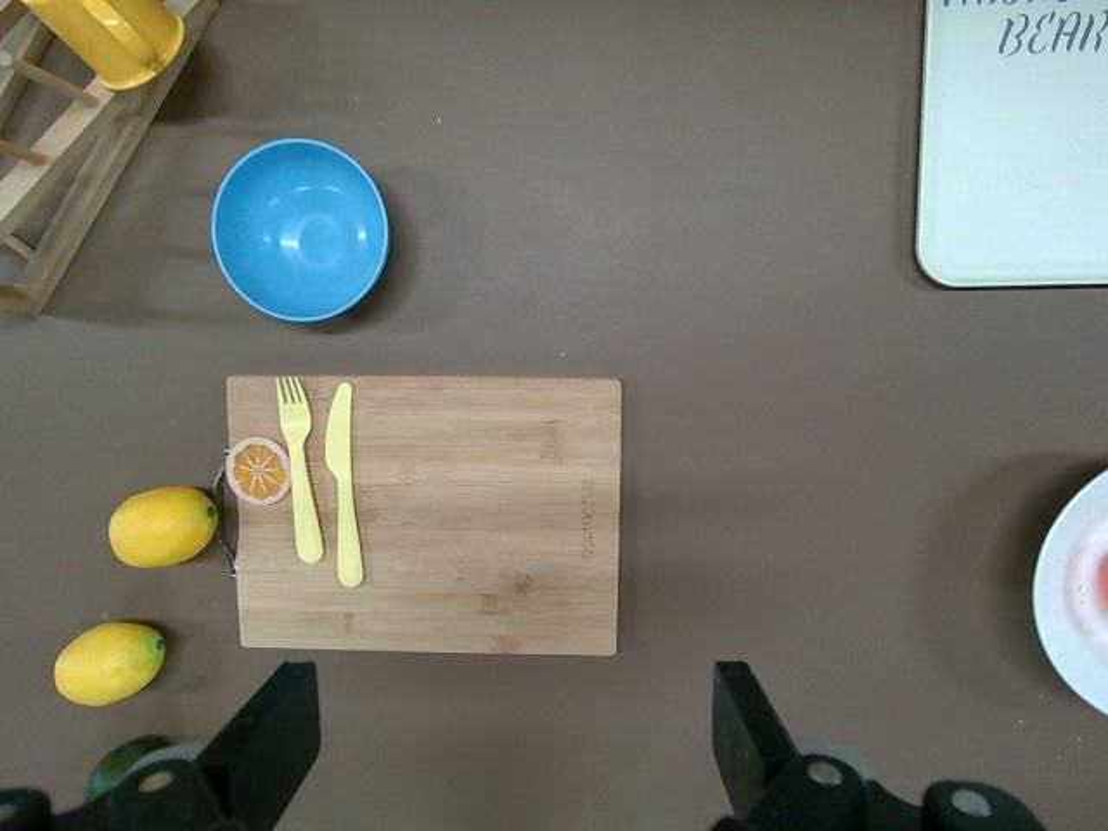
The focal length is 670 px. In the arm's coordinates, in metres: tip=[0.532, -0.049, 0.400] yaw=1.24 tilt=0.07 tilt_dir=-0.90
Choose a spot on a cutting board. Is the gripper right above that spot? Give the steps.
Cutting board: at (487, 476)
Going straight down, the gripper lands at: (566, 426)
Gap right in the image ≈ -0.066 m
Gap up in the image ≈ -0.041 m
Image right, in the arm's axes = (cos(yaw), sin(yaw)) = (cos(1.24), sin(1.24)) = (0.325, 0.946)
Image up, in the arm's axes = (-sin(yaw), cos(yaw)) = (-0.946, 0.325)
Move = gap right * image right + gap up * image up = -0.066 * (0.325, 0.946) + (-0.041) * (-0.946, 0.325) = (0.017, -0.076) m
Goal = tip + move = (0.532, -0.049) + (0.017, -0.076) = (0.549, -0.125) m
Distance to move = sqrt(0.017^2 + (-0.076)^2) = 0.078 m
Lined up (within 0.02 m)? 0.078 >= 0.02, so no
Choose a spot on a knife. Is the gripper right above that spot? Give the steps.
Knife: at (340, 463)
Going straight down, the gripper lands at: (566, 426)
Gap right in the image ≈ -0.190 m
Gap up in the image ≈ -0.027 m
Image right, in the arm's axes = (cos(yaw), sin(yaw)) = (cos(1.24), sin(1.24)) = (0.325, 0.946)
Image up, in the arm's axes = (-sin(yaw), cos(yaw)) = (-0.946, 0.325)
Move = gap right * image right + gap up * image up = -0.190 * (0.325, 0.946) + (-0.027) * (-0.946, 0.325) = (-0.036, -0.189) m
Goal = tip + move = (0.532, -0.049) + (-0.036, -0.189) = (0.496, -0.238) m
Distance to move = sqrt((-0.036)^2 + (-0.189)^2) = 0.192 m
Lined up (within 0.02 m)? 0.192 >= 0.02, so no
